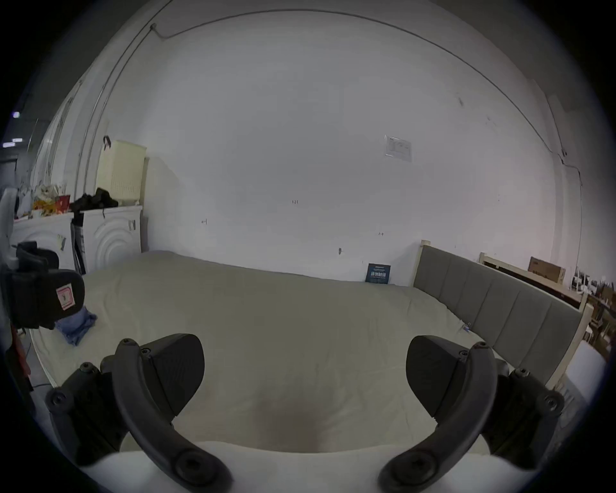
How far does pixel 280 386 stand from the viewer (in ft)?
1.148

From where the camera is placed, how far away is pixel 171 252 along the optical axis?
120.0cm

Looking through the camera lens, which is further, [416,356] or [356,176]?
[356,176]

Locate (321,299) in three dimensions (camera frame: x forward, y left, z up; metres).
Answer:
(0.851, -0.067, -0.254)

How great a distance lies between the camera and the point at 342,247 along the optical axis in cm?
121.2

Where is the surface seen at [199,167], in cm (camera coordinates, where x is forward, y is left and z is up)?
(110.2, 79.5, 58.6)

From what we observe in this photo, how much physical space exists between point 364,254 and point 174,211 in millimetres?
1463

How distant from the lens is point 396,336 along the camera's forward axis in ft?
1.909

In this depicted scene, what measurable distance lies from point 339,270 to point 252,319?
0.767 m

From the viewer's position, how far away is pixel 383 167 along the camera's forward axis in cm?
111.3

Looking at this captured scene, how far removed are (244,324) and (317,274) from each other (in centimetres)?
73.3

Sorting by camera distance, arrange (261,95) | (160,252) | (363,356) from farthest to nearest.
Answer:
(160,252) > (261,95) > (363,356)

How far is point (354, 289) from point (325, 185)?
679 millimetres

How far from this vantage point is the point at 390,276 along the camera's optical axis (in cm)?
124.8

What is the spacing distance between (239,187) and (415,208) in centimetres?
124.5

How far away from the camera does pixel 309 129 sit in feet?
3.503

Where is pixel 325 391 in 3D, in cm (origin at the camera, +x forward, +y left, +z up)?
(35.0, -4.3, -34.9)

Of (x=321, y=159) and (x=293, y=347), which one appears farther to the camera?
(x=321, y=159)

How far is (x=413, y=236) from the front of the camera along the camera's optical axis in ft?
3.919

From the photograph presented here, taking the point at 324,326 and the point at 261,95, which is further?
the point at 261,95

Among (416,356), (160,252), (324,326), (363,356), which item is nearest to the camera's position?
(416,356)

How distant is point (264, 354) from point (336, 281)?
0.777 meters

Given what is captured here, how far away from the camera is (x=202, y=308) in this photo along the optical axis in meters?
0.600
